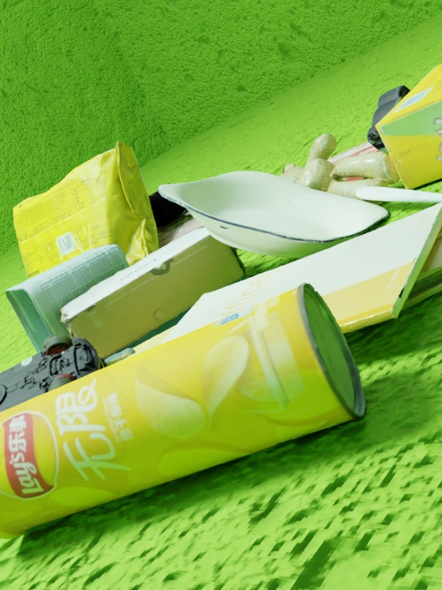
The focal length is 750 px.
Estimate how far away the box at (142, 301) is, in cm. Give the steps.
Endpoints: (73, 336), (231, 247)
Actual size ≈ 16.7 cm
Apparent size = √((231 − 73)² + (336 − 247)²) = 181 px
Distance = focal length × actual size ÷ apparent size = 750 × 16.7 ÷ 181 = 69.2 cm
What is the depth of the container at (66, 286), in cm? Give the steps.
Endpoints: (20, 322), (128, 263)
Actual size ≈ 12.7 cm
Apparent size = √((128 − 20)² + (322 − 263)²) = 123 px
Distance = focal length × actual size ÷ apparent size = 750 × 12.7 ÷ 123 = 77.4 cm
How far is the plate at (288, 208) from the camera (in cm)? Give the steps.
Endpoints: (159, 188), (355, 236)
Actual size ≈ 17.3 cm
Apparent size = √((355 − 159)² + (236 − 188)²) = 202 px
Distance = focal length × actual size ÷ apparent size = 750 × 17.3 ÷ 202 = 64.2 cm
